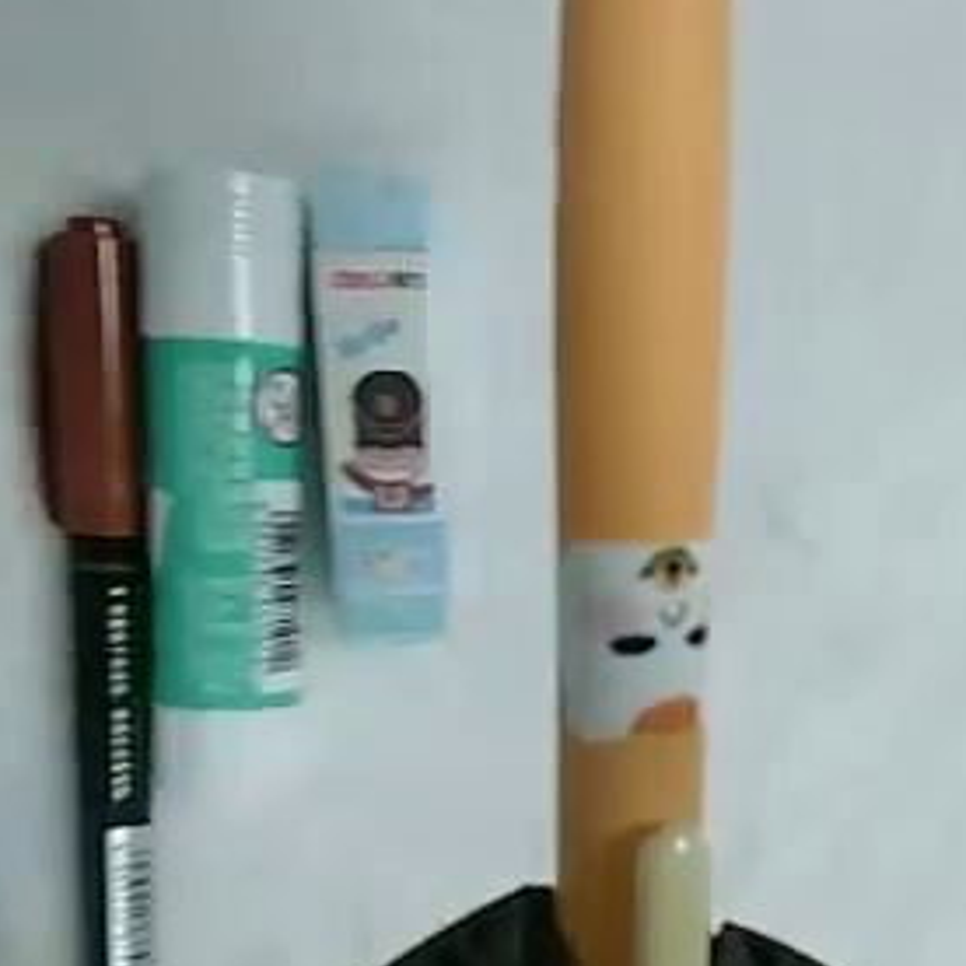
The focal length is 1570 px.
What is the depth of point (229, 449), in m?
0.212
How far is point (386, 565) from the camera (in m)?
0.224
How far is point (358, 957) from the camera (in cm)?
24.3
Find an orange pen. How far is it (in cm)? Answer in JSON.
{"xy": [638, 397], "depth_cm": 11.0}
